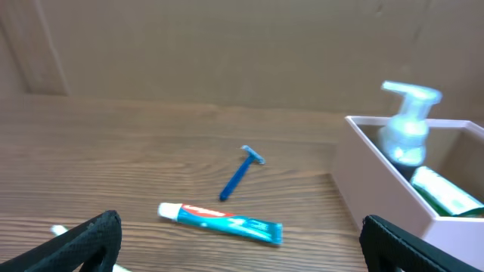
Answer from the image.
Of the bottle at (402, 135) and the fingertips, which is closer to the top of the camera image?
the bottle at (402, 135)

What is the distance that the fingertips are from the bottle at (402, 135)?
25.2 centimeters

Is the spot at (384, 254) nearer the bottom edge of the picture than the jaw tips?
yes

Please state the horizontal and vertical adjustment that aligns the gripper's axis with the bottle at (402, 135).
right 17.7 centimeters, down 4.6 centimeters

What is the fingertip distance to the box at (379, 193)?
22.3 centimeters

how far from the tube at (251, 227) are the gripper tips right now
19.6 centimeters

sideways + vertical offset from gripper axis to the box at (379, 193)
right 14.6 centimeters, down 9.7 centimeters

